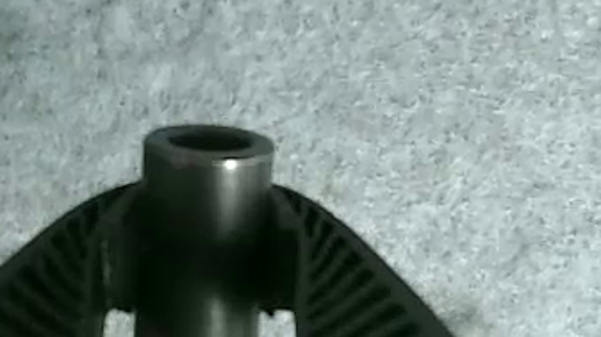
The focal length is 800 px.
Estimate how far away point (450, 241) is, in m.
0.218
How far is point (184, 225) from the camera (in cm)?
11.5
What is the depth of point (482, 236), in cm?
22.0
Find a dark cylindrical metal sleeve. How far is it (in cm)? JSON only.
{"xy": [204, 189], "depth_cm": 11.4}
